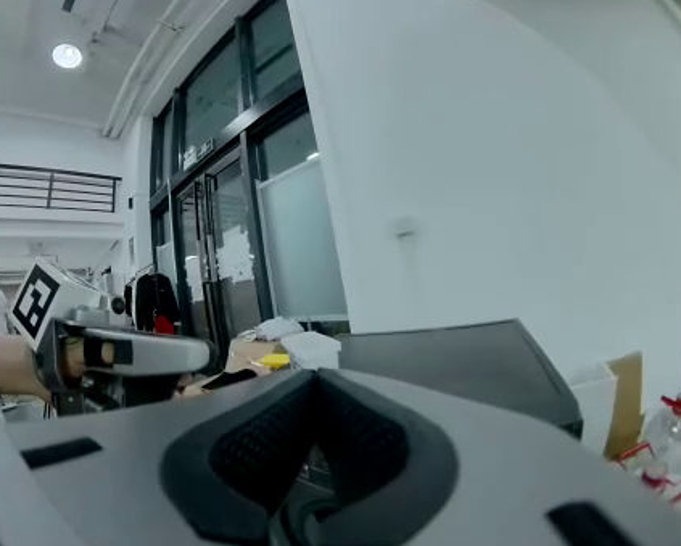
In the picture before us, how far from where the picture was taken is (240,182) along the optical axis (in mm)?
2125

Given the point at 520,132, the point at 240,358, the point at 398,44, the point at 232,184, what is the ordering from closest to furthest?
the point at 520,132 < the point at 398,44 < the point at 240,358 < the point at 232,184

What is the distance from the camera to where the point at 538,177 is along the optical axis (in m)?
0.805

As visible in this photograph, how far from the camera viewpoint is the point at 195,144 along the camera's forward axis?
2.542 m

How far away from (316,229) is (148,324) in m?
2.468

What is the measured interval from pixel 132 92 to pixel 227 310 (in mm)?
4131

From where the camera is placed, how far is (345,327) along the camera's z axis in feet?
5.844

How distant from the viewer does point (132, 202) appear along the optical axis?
10.012 ft

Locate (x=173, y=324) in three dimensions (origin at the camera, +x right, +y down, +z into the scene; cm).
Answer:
(-210.9, 70.0, 267.0)

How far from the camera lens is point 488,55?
0.788 metres

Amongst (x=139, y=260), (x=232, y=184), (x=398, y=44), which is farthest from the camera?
(x=139, y=260)

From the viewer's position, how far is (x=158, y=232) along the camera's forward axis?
3328mm

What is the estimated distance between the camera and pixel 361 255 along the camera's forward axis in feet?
4.073

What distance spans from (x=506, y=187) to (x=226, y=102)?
3018mm

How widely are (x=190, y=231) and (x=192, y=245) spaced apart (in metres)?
0.196

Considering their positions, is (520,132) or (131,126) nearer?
(520,132)

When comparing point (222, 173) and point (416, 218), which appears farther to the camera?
point (222, 173)

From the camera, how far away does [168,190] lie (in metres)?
2.829

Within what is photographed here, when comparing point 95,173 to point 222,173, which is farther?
point 95,173

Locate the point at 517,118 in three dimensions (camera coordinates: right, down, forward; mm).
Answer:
(768, -628, 798)

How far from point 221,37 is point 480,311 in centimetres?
426.0

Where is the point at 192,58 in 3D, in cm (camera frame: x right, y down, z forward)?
(-213.5, -314.4, 239.0)

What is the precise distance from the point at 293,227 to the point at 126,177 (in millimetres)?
3994
